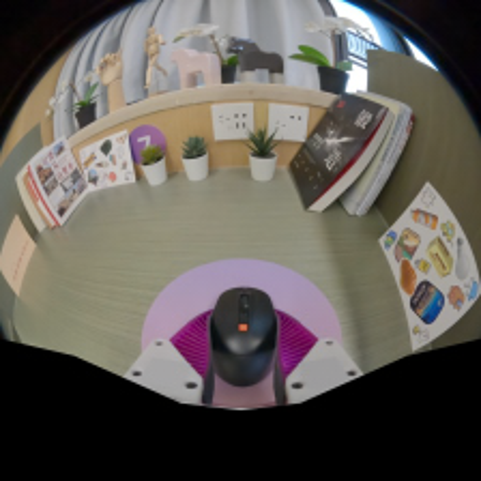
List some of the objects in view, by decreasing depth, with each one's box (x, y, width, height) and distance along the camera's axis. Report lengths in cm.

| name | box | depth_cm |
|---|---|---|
| sticker sheet | [79, 131, 56, 60] | 38.9 |
| small potted succulent | [142, 144, 25, 43] | 37.5 |
| small potted succulent | [247, 127, 32, 53] | 37.5 |
| round purple mouse pad | [129, 125, 38, 40] | 36.4 |
| small potted succulent | [183, 137, 25, 43] | 36.3 |
| white wall socket | [210, 103, 43, 37] | 34.9 |
| white wall socket | [268, 103, 41, 39] | 34.4 |
| black hardcover book | [290, 94, 103, 116] | 25.2 |
| round purple mouse pad | [142, 258, 199, 150] | 22.3 |

